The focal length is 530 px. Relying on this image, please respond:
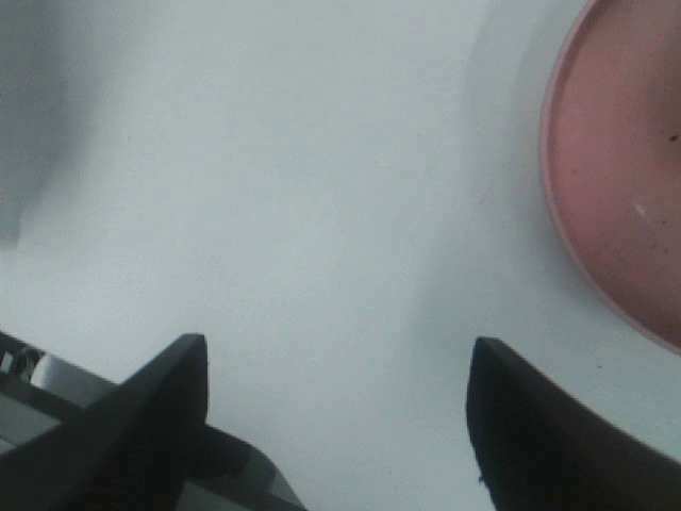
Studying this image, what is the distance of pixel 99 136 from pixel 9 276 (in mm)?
101

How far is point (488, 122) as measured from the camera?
0.878 feet

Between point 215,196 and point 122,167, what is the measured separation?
2.27 inches

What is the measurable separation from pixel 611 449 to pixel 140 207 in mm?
275

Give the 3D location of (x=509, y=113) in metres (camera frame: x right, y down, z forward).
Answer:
(0.083, -0.061, 0.266)

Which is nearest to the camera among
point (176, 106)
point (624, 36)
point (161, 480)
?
point (161, 480)

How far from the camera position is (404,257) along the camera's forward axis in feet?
0.904

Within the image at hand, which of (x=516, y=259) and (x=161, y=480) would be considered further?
(x=516, y=259)

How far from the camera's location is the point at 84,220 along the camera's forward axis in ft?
1.013

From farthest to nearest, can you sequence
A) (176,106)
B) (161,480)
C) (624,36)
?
(176,106) > (624,36) > (161,480)

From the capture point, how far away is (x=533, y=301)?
0.264 m

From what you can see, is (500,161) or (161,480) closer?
(161,480)

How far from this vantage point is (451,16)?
0.889ft

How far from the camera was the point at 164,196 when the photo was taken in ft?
0.982

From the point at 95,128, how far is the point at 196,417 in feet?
0.789

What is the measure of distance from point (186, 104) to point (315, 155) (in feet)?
0.259

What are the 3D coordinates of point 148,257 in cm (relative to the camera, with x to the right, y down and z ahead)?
(-10.9, 1.1, 30.2)

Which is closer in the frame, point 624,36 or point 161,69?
point 624,36

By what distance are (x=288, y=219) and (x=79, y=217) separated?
125mm

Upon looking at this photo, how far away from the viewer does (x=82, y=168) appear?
1.011ft

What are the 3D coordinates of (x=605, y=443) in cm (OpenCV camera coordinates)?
(3.9, 3.1, 8.0)

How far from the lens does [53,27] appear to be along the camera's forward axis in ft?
1.020

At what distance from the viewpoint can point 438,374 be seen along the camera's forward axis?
0.894 ft
